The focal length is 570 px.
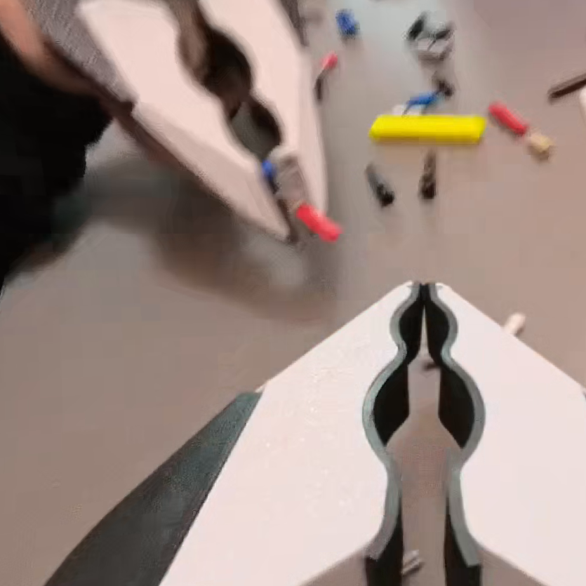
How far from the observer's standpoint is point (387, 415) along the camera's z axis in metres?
0.102

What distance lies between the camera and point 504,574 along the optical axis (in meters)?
0.061

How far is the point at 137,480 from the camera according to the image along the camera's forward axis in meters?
0.233

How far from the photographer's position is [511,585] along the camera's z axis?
0.199ft

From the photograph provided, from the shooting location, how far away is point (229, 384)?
9.36 inches

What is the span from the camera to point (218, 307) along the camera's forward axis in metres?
0.265

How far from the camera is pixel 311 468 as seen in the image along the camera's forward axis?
0.080m

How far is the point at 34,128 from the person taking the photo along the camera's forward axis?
0.315 meters

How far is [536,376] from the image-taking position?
90 millimetres
